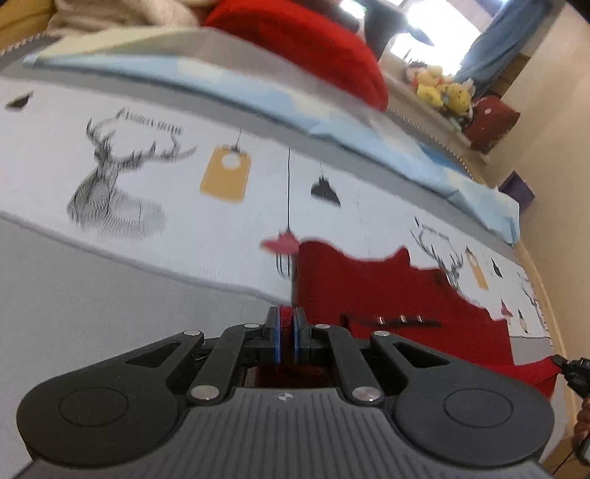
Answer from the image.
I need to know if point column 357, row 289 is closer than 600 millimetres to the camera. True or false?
true
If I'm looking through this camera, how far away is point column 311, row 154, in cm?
52.3 centimetres
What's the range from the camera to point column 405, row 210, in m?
0.560 metres
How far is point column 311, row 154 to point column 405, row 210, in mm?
236 millimetres
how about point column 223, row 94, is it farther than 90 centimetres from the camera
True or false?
false
